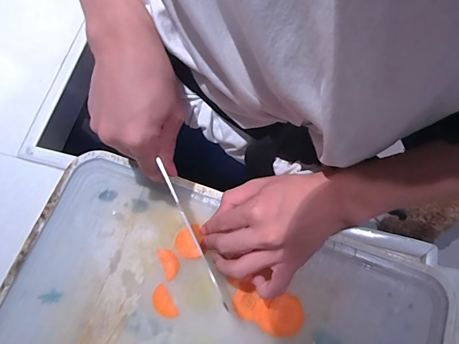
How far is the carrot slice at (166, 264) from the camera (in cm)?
34.1
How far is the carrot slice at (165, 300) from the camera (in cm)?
32.9
